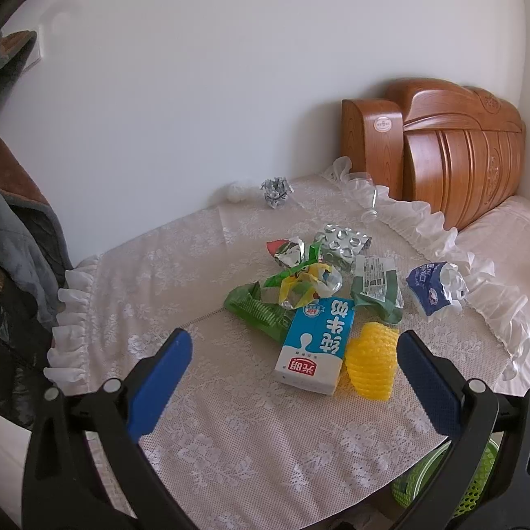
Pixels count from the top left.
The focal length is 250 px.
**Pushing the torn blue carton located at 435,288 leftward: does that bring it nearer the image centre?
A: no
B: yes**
B

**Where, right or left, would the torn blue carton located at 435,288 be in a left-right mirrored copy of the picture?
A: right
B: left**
B

